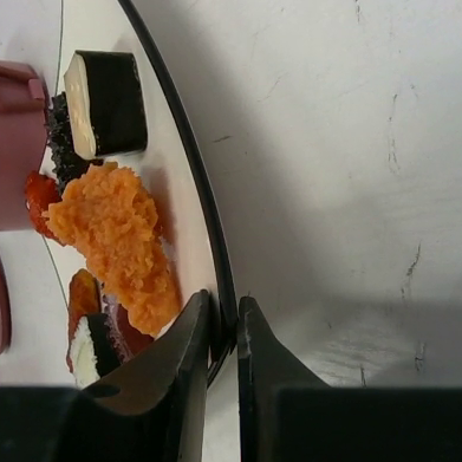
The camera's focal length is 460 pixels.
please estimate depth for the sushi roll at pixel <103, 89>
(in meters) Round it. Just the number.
0.19
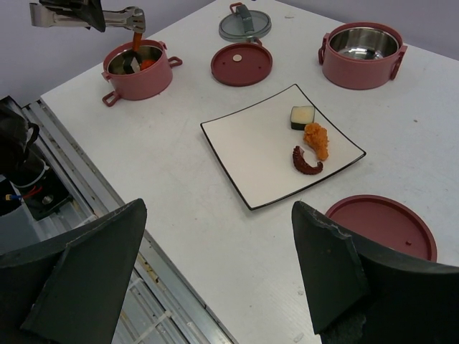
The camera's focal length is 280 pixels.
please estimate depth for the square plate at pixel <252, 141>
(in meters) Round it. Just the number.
0.51
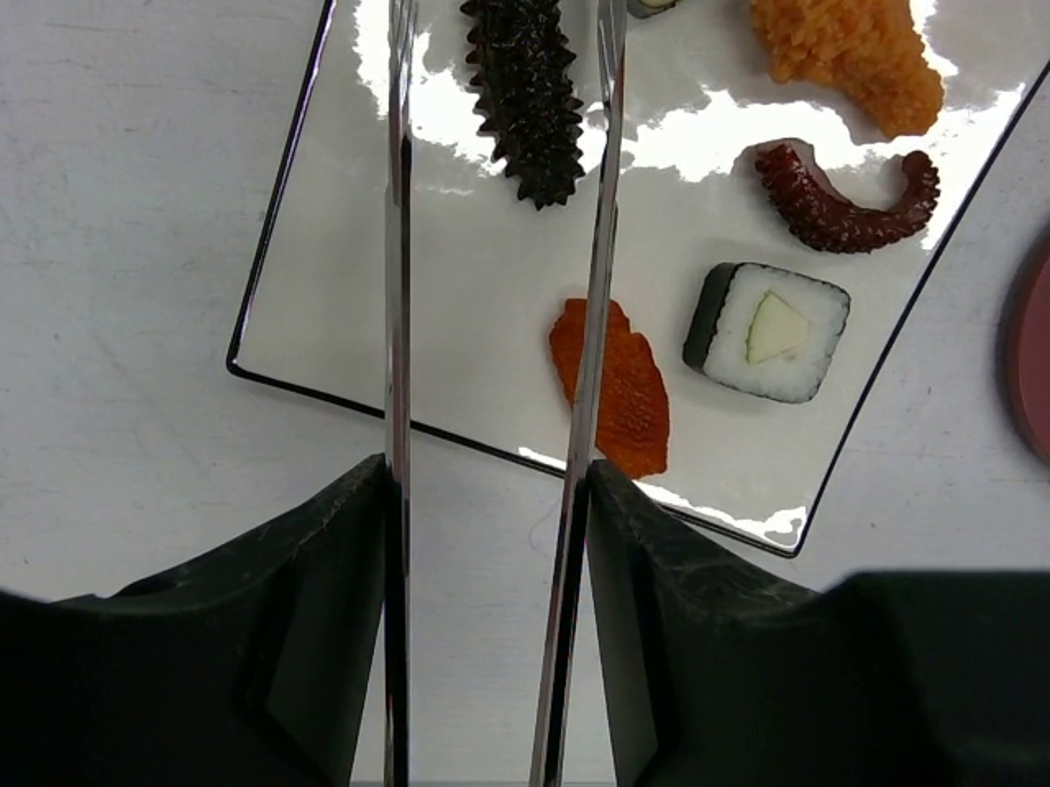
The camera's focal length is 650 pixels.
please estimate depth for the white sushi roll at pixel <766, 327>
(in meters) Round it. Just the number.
0.21
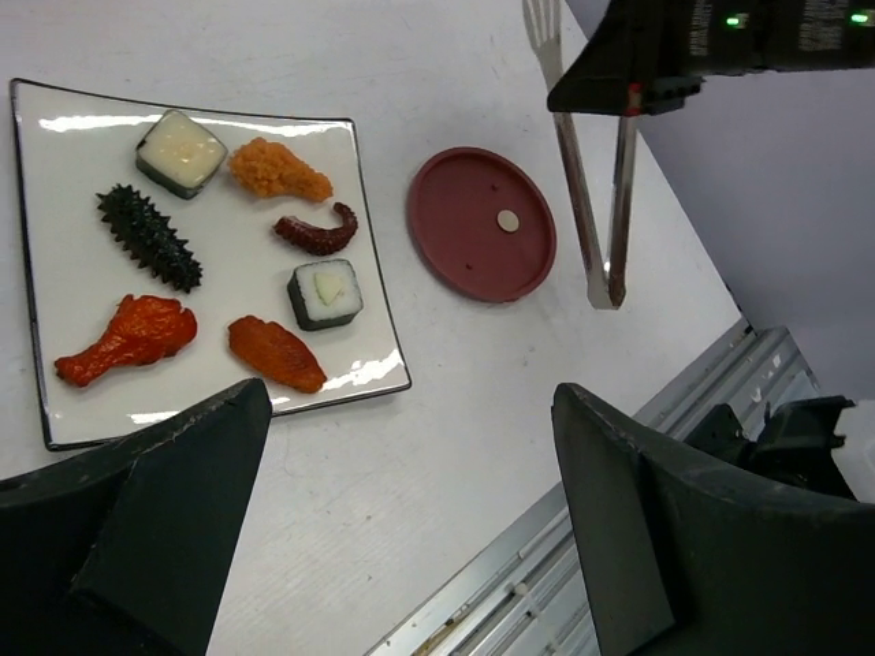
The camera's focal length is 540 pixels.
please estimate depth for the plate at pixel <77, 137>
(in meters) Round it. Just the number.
0.34
